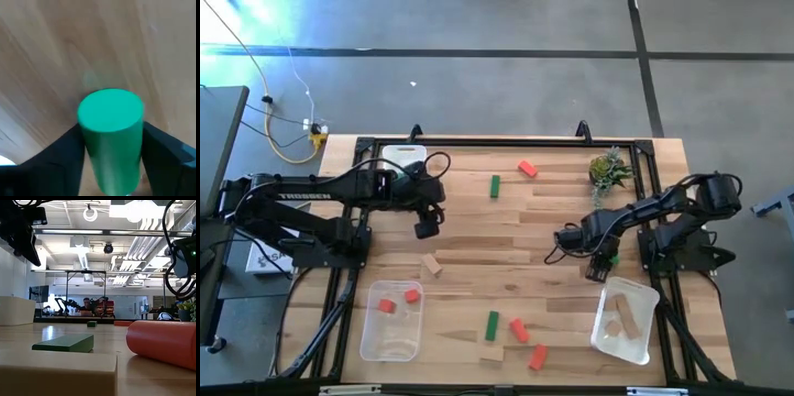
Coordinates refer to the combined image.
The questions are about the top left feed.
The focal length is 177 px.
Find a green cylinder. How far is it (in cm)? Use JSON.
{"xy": [110, 130], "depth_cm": 7.5}
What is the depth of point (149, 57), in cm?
8.2
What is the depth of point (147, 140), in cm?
8.7
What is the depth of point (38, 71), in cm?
8.2
